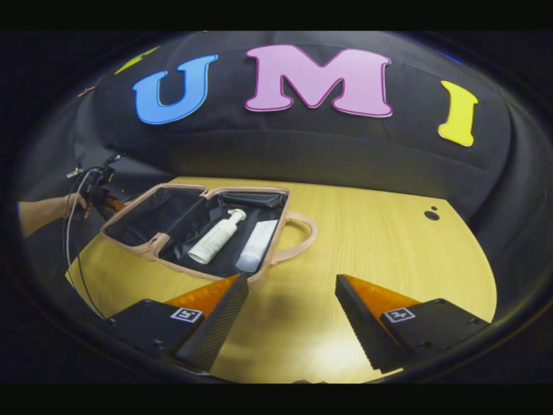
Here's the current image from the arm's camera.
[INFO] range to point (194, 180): 666 mm
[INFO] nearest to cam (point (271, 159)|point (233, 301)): point (233, 301)
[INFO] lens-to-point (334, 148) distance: 451 mm
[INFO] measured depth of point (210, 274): 274 mm
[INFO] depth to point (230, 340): 177 mm
